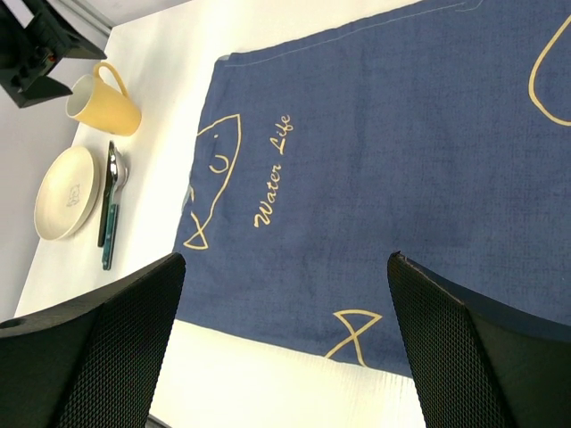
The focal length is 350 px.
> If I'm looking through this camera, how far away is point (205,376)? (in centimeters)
Roughly 43.2 centimeters from the viewpoint.
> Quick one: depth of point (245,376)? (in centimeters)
Somewhere near 40.4 centimeters.
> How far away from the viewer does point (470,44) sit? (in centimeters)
Estimated at 36.5 centimeters.
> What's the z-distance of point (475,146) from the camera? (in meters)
Depth: 0.337 meters.
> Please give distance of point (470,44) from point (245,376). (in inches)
Around 17.5 inches, point to point.
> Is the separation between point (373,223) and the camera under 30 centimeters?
No
